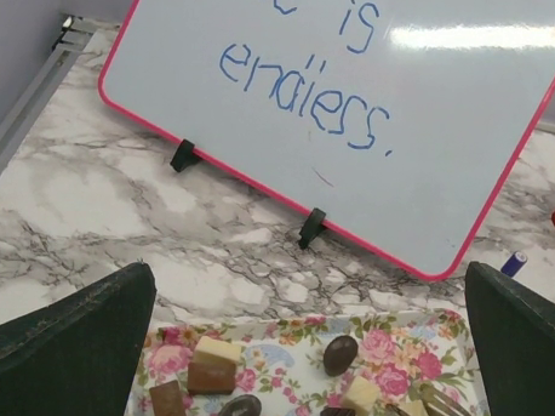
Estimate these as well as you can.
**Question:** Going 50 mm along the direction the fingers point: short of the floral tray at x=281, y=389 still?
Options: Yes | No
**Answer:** Yes

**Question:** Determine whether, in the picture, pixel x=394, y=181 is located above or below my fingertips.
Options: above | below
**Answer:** above

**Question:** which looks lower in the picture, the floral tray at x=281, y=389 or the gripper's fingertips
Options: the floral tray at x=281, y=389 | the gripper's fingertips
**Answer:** the floral tray at x=281, y=389

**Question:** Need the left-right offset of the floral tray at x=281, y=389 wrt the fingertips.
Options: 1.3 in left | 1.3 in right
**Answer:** 1.3 in left

